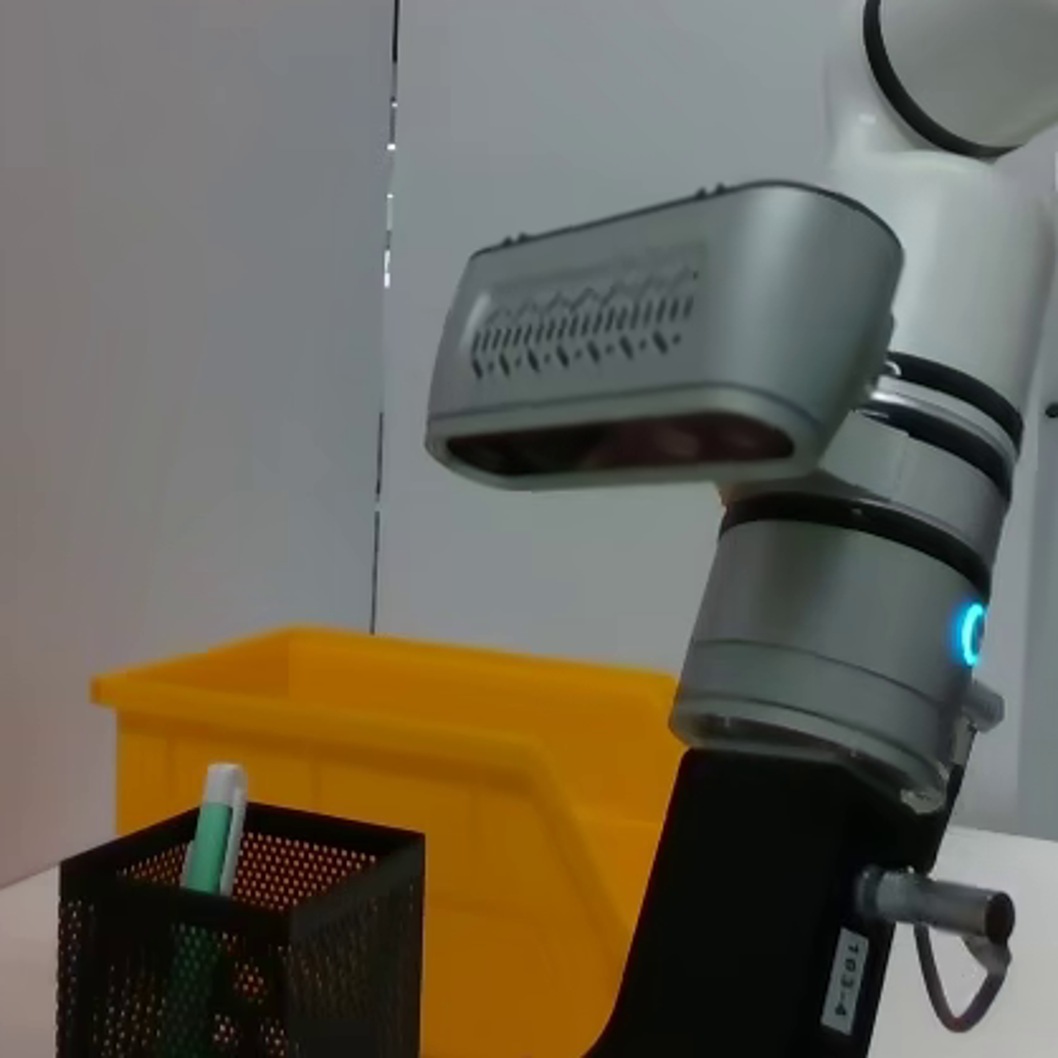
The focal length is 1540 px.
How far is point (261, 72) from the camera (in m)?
0.852
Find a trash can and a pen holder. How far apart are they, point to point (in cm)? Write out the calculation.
Trash can: pixel (456, 768), depth ≈ 51.5 cm
Pen holder: pixel (254, 935), depth ≈ 37.5 cm
Gap in the image plane ≈ 4.5 cm
Depth gap = 51.5 - 37.5 = 14.0 cm
Straight-line distance = √(gap in the image plane² + depth gap²) = √(4.5² + 14.0²) = 14.7 cm
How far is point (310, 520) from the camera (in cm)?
92.3
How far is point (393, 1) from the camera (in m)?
0.981
